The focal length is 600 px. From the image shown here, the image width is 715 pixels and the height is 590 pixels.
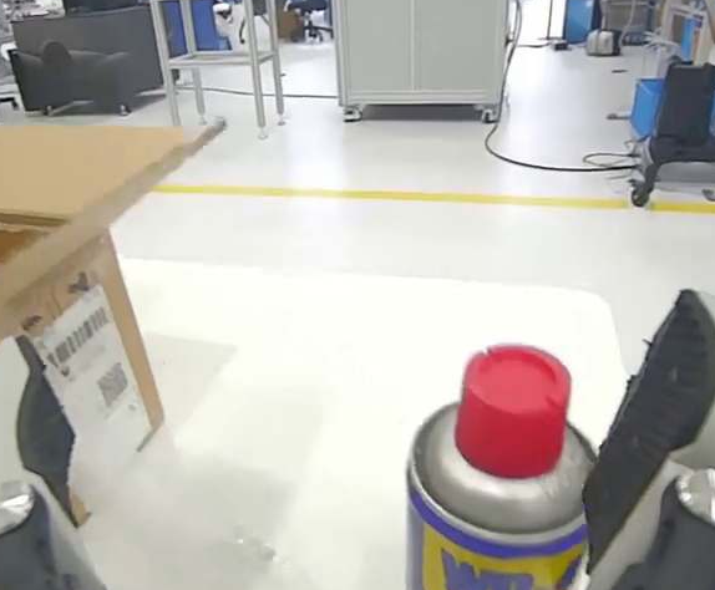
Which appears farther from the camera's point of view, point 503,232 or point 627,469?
point 503,232

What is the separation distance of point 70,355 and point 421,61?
3429mm

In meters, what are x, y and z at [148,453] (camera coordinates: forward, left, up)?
(0.421, 0.150, -0.113)

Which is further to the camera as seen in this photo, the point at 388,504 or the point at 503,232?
the point at 503,232

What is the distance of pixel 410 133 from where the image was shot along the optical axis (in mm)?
3375

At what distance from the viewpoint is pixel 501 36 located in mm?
3296

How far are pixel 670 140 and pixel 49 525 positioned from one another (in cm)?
281.7

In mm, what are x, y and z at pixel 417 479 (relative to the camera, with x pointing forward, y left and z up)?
(193, -19, -60)

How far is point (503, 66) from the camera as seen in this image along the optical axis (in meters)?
3.373

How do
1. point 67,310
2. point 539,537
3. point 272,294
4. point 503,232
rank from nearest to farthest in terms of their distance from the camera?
point 539,537, point 67,310, point 272,294, point 503,232

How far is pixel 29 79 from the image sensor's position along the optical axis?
12.985 feet

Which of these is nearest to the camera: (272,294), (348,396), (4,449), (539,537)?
(4,449)

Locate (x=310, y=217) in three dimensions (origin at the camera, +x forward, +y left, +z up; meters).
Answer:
(2.436, 0.204, 0.316)

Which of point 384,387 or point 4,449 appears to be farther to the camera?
point 384,387

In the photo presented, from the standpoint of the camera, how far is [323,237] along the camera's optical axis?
2270 mm

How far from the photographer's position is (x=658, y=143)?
2420 mm

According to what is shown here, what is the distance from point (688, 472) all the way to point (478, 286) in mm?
513

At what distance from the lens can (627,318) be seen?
1685mm

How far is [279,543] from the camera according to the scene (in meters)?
0.351

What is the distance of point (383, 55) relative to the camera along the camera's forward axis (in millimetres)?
3462

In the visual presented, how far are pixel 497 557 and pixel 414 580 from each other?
0.161ft

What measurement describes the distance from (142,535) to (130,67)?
4.288m

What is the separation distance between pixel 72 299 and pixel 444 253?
5.936ft
